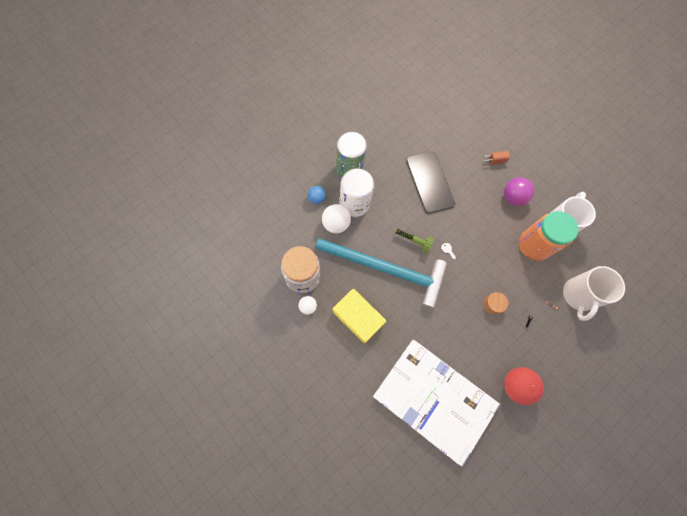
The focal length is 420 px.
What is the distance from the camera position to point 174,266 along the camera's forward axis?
96.3cm

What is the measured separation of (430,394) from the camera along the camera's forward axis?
2.901 ft

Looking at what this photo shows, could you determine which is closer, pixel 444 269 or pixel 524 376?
pixel 524 376

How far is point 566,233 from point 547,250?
55 mm

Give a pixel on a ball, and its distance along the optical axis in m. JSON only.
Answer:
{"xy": [316, 195], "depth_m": 0.987}

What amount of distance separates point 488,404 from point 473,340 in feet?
0.441

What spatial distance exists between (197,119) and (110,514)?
0.911 metres

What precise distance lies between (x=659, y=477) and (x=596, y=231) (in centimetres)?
53.2

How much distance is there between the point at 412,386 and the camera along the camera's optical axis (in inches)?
34.94

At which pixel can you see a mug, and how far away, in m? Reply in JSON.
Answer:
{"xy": [600, 287], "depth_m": 0.964}

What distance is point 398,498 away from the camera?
839 mm

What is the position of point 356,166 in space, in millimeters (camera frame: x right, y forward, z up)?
(30, 976, 213)

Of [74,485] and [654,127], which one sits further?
[654,127]

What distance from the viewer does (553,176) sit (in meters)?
1.071

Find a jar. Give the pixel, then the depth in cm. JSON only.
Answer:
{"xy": [548, 236], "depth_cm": 89.3}

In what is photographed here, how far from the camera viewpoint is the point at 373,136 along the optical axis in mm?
1088

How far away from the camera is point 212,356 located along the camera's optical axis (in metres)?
0.906

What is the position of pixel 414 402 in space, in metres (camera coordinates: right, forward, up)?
(0.148, 0.878, -0.301)

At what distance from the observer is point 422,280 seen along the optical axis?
3.121ft
